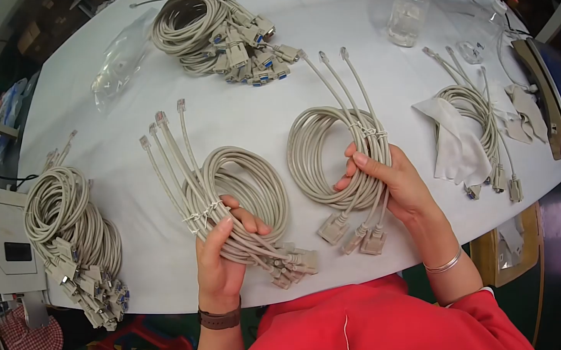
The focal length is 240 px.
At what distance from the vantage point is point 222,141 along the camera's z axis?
0.417 m

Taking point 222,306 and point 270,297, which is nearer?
point 222,306

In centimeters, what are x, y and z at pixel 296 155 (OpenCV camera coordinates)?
(2.5, -3.0, 36.7)

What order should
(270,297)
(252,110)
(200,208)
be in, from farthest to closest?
(252,110), (270,297), (200,208)

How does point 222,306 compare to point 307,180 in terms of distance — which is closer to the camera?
point 222,306

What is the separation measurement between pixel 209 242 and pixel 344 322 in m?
0.166

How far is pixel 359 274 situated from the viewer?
1.090 ft

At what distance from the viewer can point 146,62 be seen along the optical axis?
47.3 centimetres

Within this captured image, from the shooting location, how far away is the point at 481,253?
30.70 inches

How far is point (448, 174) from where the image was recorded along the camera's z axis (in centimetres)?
33.1

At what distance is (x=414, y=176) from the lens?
0.840 feet

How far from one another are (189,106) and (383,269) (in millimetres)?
461

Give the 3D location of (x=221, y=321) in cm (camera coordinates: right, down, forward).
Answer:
(-7.6, 19.4, 26.3)

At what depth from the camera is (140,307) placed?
0.359 meters

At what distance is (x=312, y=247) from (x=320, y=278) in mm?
52

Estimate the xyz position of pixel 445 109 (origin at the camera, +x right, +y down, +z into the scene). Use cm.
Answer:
(28.0, -11.5, 31.9)

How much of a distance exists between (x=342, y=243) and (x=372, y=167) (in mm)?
131

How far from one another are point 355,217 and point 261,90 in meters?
0.273

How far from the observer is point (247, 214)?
263 mm

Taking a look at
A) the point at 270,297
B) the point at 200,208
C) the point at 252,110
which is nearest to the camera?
the point at 200,208

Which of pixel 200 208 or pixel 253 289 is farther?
pixel 253 289

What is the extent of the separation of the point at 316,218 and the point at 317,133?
12.9cm

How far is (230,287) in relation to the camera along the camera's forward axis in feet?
0.889
